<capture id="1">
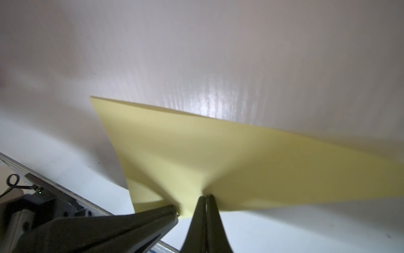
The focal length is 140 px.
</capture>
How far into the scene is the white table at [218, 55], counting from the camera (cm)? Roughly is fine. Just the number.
5
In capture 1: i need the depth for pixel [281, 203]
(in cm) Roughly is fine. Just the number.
7
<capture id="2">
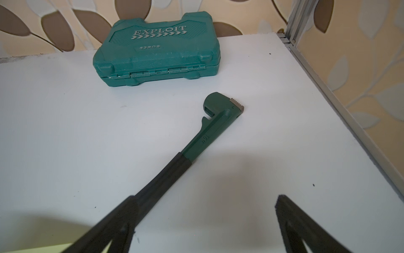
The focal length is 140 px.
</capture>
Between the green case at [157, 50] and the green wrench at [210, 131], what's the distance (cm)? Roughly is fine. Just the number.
18
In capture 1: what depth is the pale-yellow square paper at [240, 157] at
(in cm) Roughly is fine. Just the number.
7
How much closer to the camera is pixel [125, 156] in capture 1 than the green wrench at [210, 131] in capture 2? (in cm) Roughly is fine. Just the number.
11
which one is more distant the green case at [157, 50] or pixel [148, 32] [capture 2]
pixel [148, 32]
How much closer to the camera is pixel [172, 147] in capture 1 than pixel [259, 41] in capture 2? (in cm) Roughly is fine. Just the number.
31
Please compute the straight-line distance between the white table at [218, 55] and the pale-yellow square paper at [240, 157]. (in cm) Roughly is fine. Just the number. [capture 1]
4
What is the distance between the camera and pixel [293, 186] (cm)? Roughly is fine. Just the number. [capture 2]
18
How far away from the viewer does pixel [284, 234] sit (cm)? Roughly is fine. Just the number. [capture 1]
8
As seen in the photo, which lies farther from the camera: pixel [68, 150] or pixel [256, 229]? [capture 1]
pixel [68, 150]
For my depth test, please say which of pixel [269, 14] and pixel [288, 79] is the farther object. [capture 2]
pixel [269, 14]
